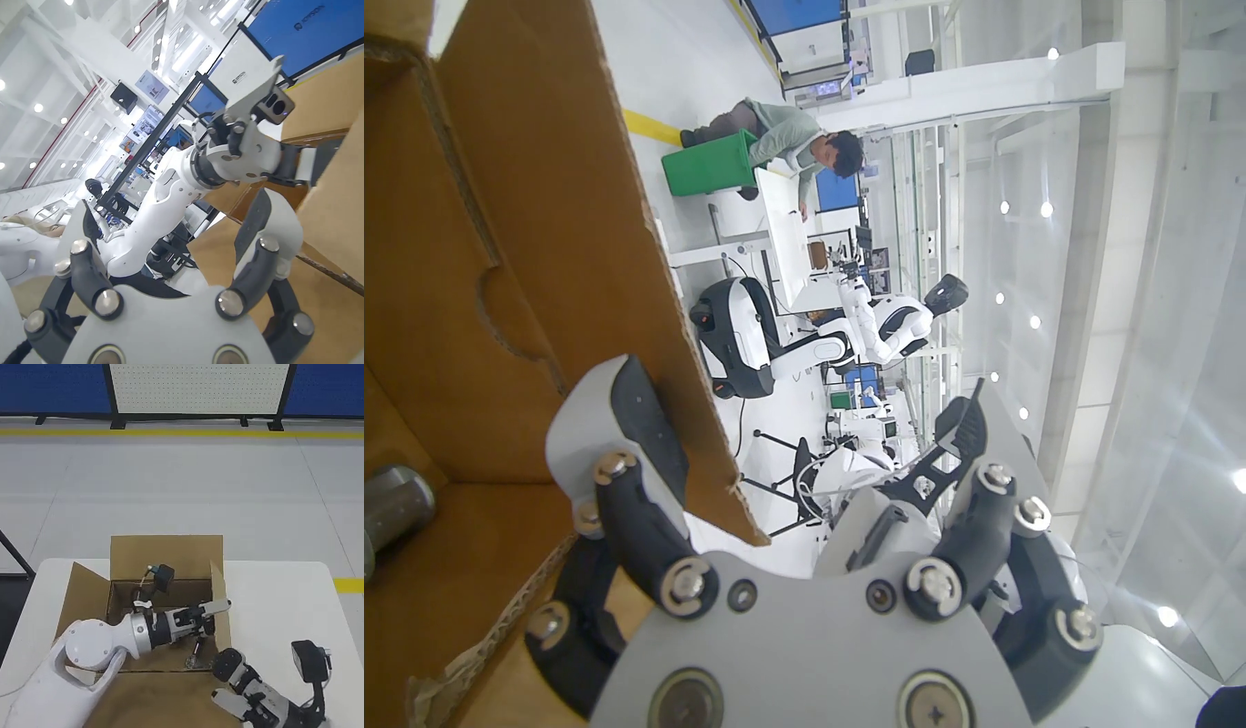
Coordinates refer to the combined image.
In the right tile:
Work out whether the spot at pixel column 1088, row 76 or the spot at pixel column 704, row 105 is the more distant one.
The spot at pixel column 1088, row 76

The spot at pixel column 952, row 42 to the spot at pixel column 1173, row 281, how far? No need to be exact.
575cm

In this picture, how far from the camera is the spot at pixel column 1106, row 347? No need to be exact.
527cm

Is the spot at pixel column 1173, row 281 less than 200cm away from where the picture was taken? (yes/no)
No

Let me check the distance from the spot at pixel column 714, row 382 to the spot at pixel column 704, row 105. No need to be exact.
199cm

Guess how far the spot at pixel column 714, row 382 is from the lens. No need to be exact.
197cm

